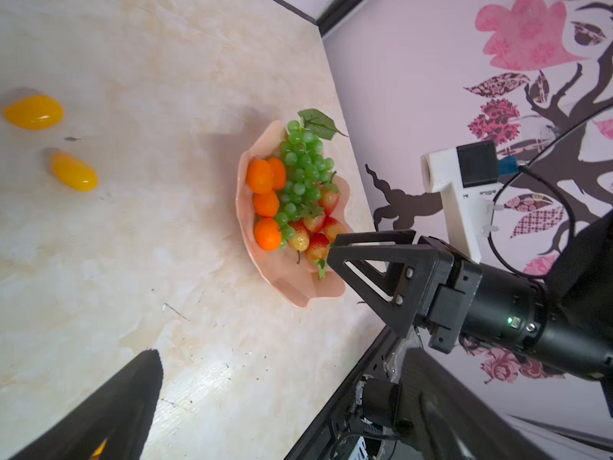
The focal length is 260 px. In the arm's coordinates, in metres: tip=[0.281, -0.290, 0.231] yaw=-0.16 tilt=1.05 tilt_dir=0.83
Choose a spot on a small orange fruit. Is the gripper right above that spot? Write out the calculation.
Small orange fruit: pixel (259, 170)
Spot straight below the gripper: (122, 339)
Offset right in the picture: about 0.106 m
Offset up in the picture: about 0.182 m
Picture right, in the arm's axes = (cos(yaw), sin(yaw)) = (cos(-0.16), sin(-0.16)) = (0.987, -0.159)
Picture up, in the arm's axes = (-sin(yaw), cos(yaw)) = (0.159, 0.987)
Move = offset right * picture right + offset up * picture up = 0.106 * (0.987, -0.159) + 0.182 * (0.159, 0.987) = (0.134, 0.163) m
Goal = tip + move = (0.281, -0.290) + (0.134, 0.163) = (0.415, -0.127) m
Distance to move = sqrt(0.134^2 + 0.163^2) = 0.211 m
Lined up (within 0.02 m)? 0.211 >= 0.02, so no
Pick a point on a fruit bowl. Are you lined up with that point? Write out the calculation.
Fruit bowl: pixel (292, 276)
Spot straight below the gripper: (122, 339)
Offset right in the picture: about 0.201 m
Offset up in the picture: about 0.070 m
Picture right, in the arm's axes = (cos(yaw), sin(yaw)) = (cos(-0.16), sin(-0.16)) = (0.987, -0.159)
Picture up, in the arm's axes = (-sin(yaw), cos(yaw)) = (0.159, 0.987)
Move = offset right * picture right + offset up * picture up = 0.201 * (0.987, -0.159) + 0.070 * (0.159, 0.987) = (0.210, 0.037) m
Goal = tip + move = (0.281, -0.290) + (0.210, 0.037) = (0.491, -0.253) m
Distance to move = sqrt(0.210^2 + 0.037^2) = 0.213 m
Lined up (within 0.02 m)? 0.213 >= 0.02, so no
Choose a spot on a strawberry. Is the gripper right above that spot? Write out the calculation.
Strawberry: pixel (318, 250)
Spot straight below the gripper: (122, 339)
Offset right in the picture: about 0.238 m
Offset up in the picture: about 0.109 m
Picture right, in the arm's axes = (cos(yaw), sin(yaw)) = (cos(-0.16), sin(-0.16)) = (0.987, -0.159)
Picture up, in the arm's axes = (-sin(yaw), cos(yaw)) = (0.159, 0.987)
Move = offset right * picture right + offset up * picture up = 0.238 * (0.987, -0.159) + 0.109 * (0.159, 0.987) = (0.252, 0.070) m
Goal = tip + move = (0.281, -0.290) + (0.252, 0.070) = (0.533, -0.220) m
Distance to move = sqrt(0.252^2 + 0.070^2) = 0.262 m
Lined up (within 0.02 m)? 0.262 >= 0.02, so no
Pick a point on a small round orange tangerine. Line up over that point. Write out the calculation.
Small round orange tangerine: pixel (266, 203)
Spot straight below the gripper: (122, 339)
Offset right in the picture: about 0.140 m
Offset up in the picture: about 0.156 m
Picture right, in the arm's axes = (cos(yaw), sin(yaw)) = (cos(-0.16), sin(-0.16)) = (0.987, -0.159)
Picture up, in the arm's axes = (-sin(yaw), cos(yaw)) = (0.159, 0.987)
Move = offset right * picture right + offset up * picture up = 0.140 * (0.987, -0.159) + 0.156 * (0.159, 0.987) = (0.163, 0.132) m
Goal = tip + move = (0.281, -0.290) + (0.163, 0.132) = (0.444, -0.158) m
Distance to move = sqrt(0.163^2 + 0.132^2) = 0.210 m
Lined up before the move (within 0.02 m)? 0.210 >= 0.02, so no
